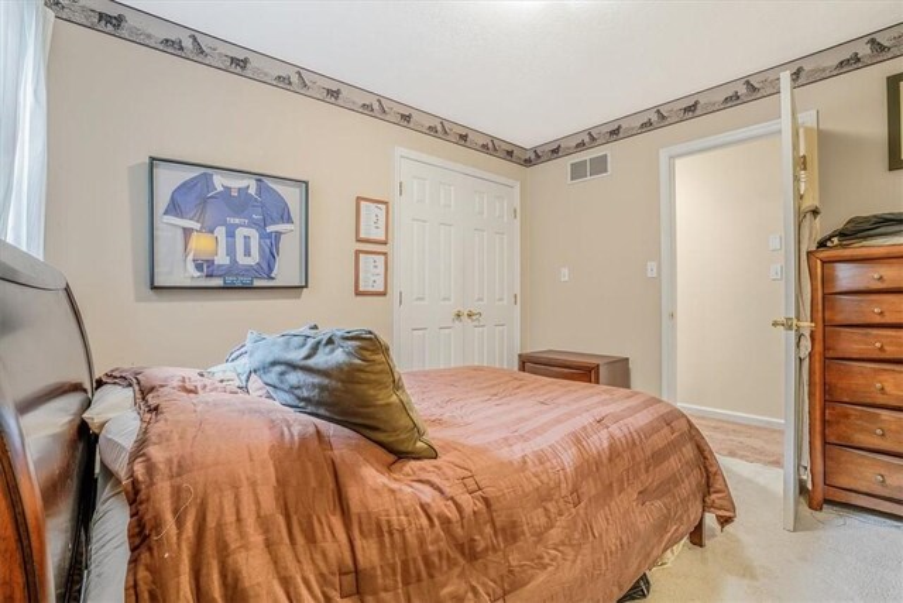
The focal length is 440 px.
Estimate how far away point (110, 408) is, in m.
1.086
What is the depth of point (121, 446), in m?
0.922
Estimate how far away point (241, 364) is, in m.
1.548
